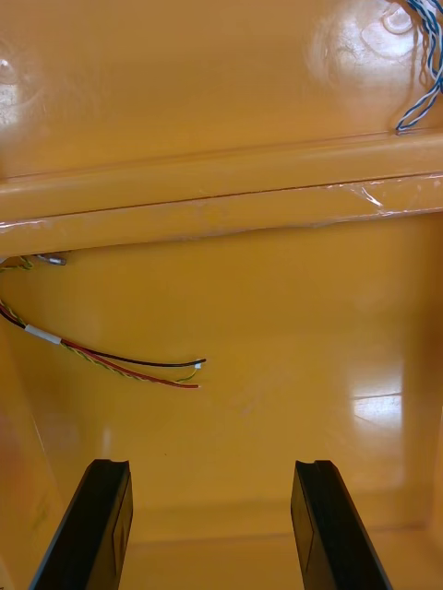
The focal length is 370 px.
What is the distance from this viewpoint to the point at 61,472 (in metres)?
0.285

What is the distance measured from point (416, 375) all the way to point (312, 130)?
179 mm

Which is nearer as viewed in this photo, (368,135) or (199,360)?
(368,135)

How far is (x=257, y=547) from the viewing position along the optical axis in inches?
11.91

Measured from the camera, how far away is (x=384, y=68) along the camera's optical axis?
0.627 feet

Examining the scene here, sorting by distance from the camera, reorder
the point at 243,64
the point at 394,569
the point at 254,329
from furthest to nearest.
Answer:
the point at 394,569
the point at 254,329
the point at 243,64

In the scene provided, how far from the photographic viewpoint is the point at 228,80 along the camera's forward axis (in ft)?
0.634

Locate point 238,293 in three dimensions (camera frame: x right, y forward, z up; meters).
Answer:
(0.016, 0.233, 0.001)

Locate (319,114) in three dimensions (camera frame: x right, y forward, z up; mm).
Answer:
(58, 199, 99)

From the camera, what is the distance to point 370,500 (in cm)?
29.1

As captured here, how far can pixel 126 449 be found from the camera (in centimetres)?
27.6

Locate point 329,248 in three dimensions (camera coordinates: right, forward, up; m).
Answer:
(0.071, 0.223, 0.028)

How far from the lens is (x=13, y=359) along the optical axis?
0.825ft

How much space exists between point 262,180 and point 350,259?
103mm

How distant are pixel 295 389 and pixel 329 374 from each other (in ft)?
0.085

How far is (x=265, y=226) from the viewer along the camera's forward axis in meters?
0.155

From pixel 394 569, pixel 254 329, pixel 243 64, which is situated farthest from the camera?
pixel 394 569

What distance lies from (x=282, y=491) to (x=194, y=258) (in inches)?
7.96

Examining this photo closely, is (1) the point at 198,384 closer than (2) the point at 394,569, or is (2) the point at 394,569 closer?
(1) the point at 198,384

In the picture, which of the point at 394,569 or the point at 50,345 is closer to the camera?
the point at 50,345

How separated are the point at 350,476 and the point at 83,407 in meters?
0.211

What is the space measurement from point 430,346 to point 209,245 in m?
0.165

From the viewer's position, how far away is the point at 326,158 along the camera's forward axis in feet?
0.481
